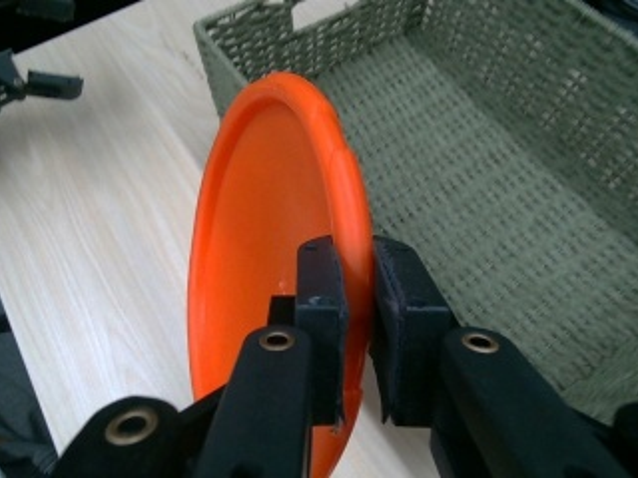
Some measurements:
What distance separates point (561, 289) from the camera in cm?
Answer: 36.2 cm
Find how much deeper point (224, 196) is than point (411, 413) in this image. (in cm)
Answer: 16.0 cm
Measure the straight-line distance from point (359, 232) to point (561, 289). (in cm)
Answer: 33.1 cm
